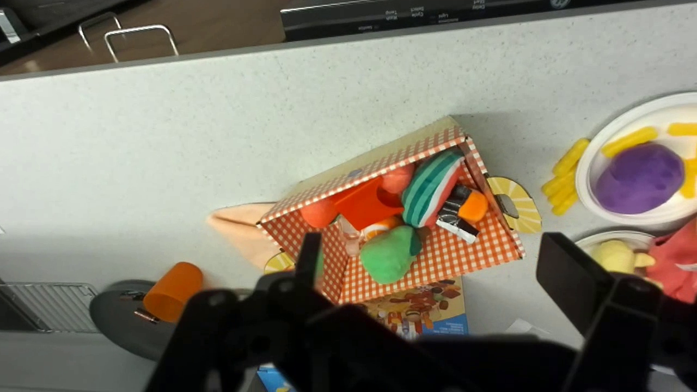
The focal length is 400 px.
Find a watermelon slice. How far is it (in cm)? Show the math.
Location: (430, 188)
Edges: (415, 174), (448, 195)
Span in the image = sqrt((448 - 415)**2 + (195 - 174)**2) = 39 px
Physical span ~ 4.6 cm
Depth = focal length * physical span / span in the image = 400 * 4.6 / 39 = 47.2 cm
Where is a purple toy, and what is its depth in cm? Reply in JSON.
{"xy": [640, 179], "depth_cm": 41.7}
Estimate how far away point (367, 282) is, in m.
0.558
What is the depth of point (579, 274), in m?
0.130
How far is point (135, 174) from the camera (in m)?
0.596
